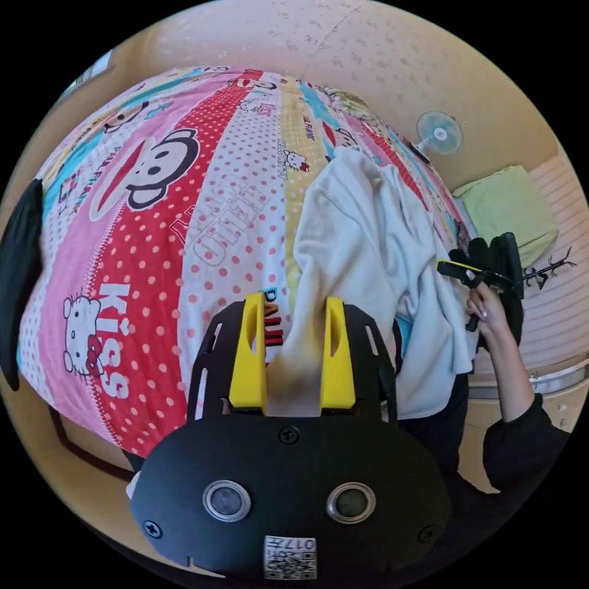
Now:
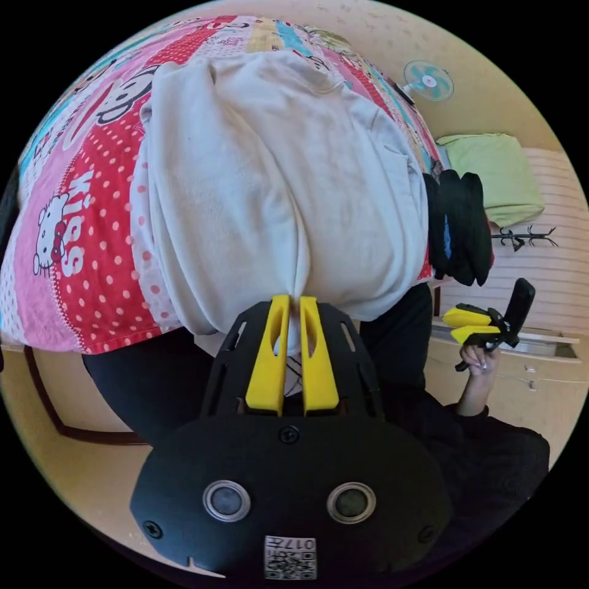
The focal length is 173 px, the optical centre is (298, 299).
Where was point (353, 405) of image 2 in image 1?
on the gripper
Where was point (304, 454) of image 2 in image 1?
on the gripper
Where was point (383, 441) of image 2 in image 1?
on the gripper
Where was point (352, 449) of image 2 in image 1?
on the gripper
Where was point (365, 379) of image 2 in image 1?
on the gripper
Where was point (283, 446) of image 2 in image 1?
on the gripper
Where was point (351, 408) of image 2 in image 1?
on the gripper
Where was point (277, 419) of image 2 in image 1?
on the gripper
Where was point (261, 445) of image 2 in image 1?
on the gripper
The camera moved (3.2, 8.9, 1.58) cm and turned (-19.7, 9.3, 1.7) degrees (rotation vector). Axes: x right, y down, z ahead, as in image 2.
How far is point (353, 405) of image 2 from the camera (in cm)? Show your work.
In image 1: it moves with the camera, so can't triangulate
Estimated depth ≈ 6.0 cm
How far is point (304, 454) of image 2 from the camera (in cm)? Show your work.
In image 1: it moves with the camera, so can't triangulate
Estimated depth ≈ 4.0 cm
